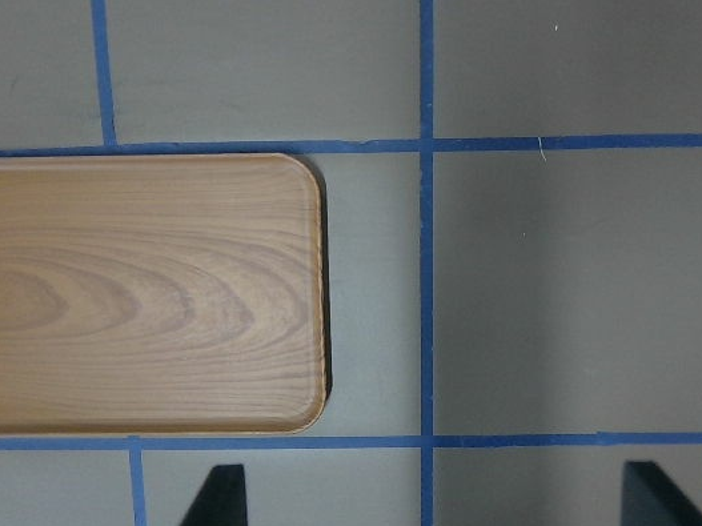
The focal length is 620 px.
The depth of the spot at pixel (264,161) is forty-eight centimetres.
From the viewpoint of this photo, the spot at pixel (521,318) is forty-nine centimetres away.
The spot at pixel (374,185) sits forty-eight centimetres from the camera.
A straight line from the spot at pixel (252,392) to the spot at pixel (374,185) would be twenty centimetres long.
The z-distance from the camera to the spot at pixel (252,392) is fifty-one centimetres.
